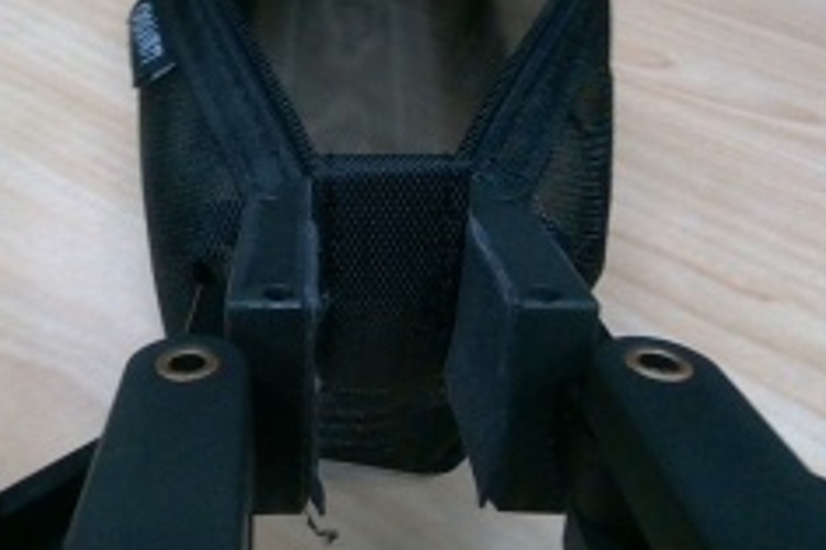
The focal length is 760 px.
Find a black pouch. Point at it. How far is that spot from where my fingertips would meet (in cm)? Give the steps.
Where the fingertips would meet: at (363, 257), depth ≈ 11.2 cm
Black pouch: at (369, 22), depth ≈ 25.6 cm
Forward = object depth − fingertip depth = 25.6 − 11.2 = 14.4 cm
Right of the fingertips ≈ 1.3 cm
Down from the fingertips ≈ -7.0 cm
Total distance = √(forward² + right² + down²) = √(14.4² + 1.3² + (-7.0)²) = 16.1 cm
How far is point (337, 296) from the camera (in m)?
0.094
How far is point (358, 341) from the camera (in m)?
0.096
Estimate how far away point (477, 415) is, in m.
0.085
